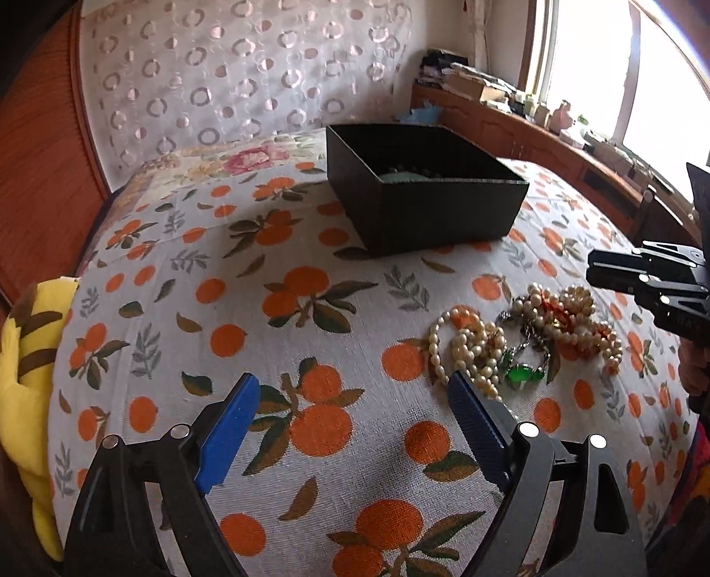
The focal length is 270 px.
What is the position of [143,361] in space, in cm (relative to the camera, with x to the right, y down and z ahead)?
(-12.4, 3.5, 12.2)

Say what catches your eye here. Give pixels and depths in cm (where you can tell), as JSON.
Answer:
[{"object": "green bangle", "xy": [402, 176]}, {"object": "cloth", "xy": [311, 284], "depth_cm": 16.4}, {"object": "black box", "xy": [426, 208], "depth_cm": 15.6}]

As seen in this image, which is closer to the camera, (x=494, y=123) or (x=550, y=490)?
(x=550, y=490)

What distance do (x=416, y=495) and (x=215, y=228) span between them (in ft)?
0.74

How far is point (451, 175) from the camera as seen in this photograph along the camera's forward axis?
9.53 inches

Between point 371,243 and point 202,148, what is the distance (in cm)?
132.1

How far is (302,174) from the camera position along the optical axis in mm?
257

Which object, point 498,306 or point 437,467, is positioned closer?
point 437,467

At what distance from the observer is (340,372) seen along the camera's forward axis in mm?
129

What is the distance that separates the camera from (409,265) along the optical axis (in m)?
0.18

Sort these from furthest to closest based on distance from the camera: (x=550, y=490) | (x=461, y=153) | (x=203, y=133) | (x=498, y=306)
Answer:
(x=203, y=133), (x=461, y=153), (x=498, y=306), (x=550, y=490)

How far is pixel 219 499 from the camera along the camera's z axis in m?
0.09

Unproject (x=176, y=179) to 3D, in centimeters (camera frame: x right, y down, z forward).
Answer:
(-67.7, -46.5, 80.3)

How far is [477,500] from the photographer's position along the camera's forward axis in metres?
0.09

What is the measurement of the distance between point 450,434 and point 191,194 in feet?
1.00

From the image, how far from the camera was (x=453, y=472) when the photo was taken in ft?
0.33

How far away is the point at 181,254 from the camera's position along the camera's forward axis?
17.9cm

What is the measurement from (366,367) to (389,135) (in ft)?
0.71
